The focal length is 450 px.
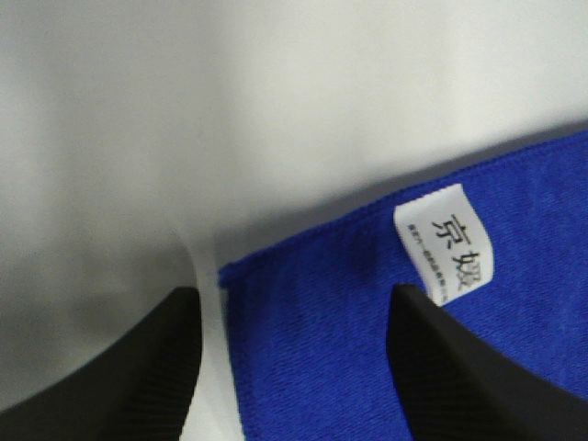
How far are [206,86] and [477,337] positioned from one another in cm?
8.5

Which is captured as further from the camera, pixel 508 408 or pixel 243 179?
pixel 243 179

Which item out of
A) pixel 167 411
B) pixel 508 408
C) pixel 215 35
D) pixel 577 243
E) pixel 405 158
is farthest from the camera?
pixel 577 243

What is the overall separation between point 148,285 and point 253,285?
28 mm

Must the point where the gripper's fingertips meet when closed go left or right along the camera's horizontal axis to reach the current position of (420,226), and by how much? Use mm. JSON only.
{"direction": "right", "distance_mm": 39}

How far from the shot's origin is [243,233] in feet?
0.41

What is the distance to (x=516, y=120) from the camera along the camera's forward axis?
155 millimetres

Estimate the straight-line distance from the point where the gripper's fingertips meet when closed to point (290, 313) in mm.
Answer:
13

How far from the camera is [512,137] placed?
155 mm

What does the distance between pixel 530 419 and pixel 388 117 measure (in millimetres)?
92

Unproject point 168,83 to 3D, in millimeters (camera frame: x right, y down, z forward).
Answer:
(-31, -29, 112)

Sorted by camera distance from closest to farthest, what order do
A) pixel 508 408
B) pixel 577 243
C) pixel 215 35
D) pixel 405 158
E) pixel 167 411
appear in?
pixel 508 408, pixel 167 411, pixel 215 35, pixel 405 158, pixel 577 243

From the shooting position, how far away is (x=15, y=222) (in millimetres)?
106

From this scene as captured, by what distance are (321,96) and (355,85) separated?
0.01 meters

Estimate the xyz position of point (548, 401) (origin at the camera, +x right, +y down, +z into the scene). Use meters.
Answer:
(0.038, 0.030, 0.069)

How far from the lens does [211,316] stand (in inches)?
5.01

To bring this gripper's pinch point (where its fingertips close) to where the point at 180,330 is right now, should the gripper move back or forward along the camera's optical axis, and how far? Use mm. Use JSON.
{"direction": "back", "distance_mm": 21}

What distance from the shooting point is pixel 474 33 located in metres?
0.14

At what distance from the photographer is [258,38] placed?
0.12 metres

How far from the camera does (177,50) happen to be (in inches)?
4.40

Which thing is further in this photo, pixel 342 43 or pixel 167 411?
pixel 342 43

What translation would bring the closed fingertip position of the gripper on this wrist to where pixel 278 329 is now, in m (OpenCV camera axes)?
(-0.004, 0.006, 0.012)

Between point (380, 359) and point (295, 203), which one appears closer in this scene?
point (295, 203)

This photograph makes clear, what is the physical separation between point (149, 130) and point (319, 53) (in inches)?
1.98

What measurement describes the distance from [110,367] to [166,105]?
63mm

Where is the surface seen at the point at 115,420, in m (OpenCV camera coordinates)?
(-0.025, 0.031, 0.065)

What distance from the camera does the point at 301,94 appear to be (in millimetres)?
126
